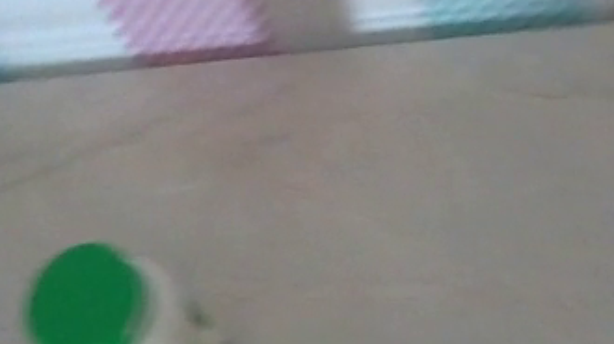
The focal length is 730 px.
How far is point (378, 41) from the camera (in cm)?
42.2
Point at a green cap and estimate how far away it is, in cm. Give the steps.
Location: (86, 309)
Endpoints: (28, 304), (147, 304)
Span in pixels = 147 - 28 = 119 px
Actual span ≈ 4.0 cm
Distance from the camera = focal length * actual span / span in pixels = 730 * 4.0 / 119 = 24.5 cm
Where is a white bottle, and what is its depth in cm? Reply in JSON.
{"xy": [120, 337], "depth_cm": 23.5}
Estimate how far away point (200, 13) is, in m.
0.413
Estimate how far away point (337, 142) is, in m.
0.381
